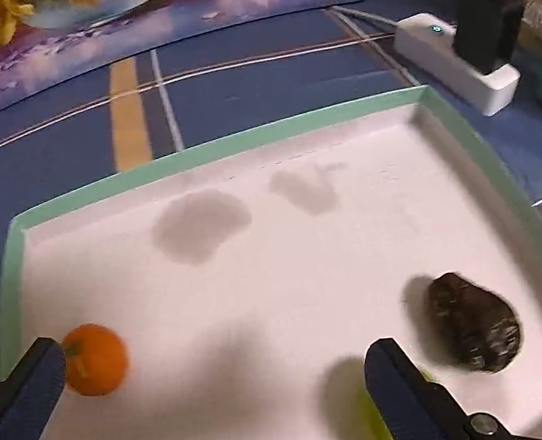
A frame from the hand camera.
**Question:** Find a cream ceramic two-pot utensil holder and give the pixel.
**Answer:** No cream ceramic two-pot utensil holder visible.

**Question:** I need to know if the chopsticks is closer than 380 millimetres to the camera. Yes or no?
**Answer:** No chopsticks visible.

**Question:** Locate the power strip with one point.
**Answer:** [459, 61]

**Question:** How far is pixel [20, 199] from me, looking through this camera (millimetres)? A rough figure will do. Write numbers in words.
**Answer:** Two hundred fifty-four millimetres.

